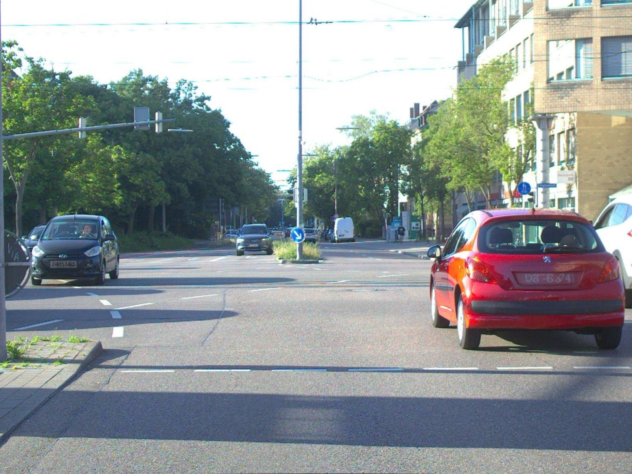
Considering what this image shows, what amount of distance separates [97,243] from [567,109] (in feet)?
131

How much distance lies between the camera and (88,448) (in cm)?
865

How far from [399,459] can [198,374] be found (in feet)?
14.4

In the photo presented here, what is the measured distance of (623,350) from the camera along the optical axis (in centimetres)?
1356

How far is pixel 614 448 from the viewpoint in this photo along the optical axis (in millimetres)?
8610

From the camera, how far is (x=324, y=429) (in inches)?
366

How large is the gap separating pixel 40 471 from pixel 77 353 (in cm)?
573

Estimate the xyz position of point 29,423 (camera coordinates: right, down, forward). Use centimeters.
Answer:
(-204, 132, 967)

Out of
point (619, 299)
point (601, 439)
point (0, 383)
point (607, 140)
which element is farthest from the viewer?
point (607, 140)

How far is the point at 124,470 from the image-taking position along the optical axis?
7.98 m

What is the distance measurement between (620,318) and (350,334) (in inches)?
159

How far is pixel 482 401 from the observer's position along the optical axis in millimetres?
10749

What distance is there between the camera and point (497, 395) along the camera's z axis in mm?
10988

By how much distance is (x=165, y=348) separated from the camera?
14.8m

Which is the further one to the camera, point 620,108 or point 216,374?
point 620,108

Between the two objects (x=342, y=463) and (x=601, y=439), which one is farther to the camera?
(x=601, y=439)

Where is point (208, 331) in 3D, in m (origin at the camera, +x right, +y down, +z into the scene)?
(-1.34, 1.17, 16.87)

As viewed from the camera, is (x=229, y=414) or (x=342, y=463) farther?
(x=229, y=414)

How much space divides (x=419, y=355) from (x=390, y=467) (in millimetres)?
5950

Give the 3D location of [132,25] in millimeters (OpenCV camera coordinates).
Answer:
(-3899, -4471, 28758)

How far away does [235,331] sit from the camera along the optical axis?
16.8 meters

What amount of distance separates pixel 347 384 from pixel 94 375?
7.90 feet

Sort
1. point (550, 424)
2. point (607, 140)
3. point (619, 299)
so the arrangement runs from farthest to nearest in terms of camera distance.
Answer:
point (607, 140), point (619, 299), point (550, 424)
